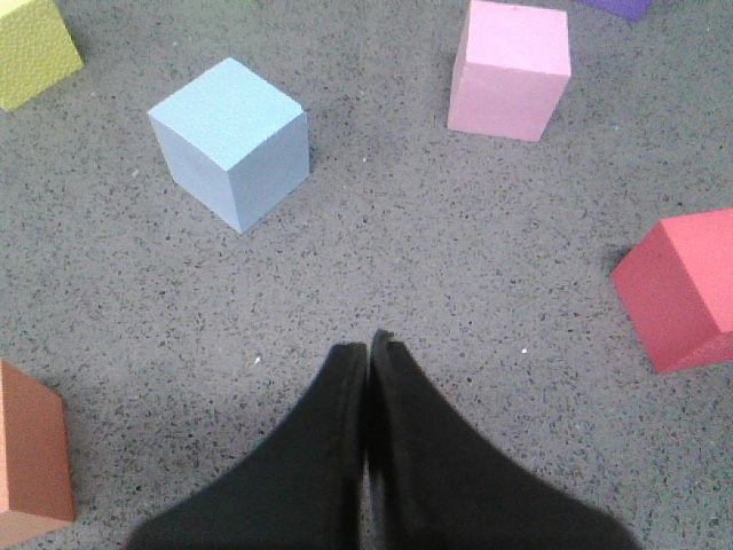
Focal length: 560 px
Input: Is the spot at pixel (284,276) less than 17 cm from the camera?
Output: No.
Input: Is the spot at pixel (700,335) less than 20 cm from the camera?
Output: No.
Input: Is the spot at pixel (379,26) less than 20 cm from the camera?
Output: No.
Input: Is the spot at pixel (703,472) less than 10 cm from the camera?
Output: No.
Input: Is the spot at pixel (593,147) less than 70 cm from the camera?
Output: Yes.
Input: Is the spot at pixel (396,94) less than 90 cm from the camera?
Output: Yes.
Input: How far do you reckon the spot at pixel (703,472) is from the spot at pixel (379,26) in cm? Leave out the unit.
Output: 35.6
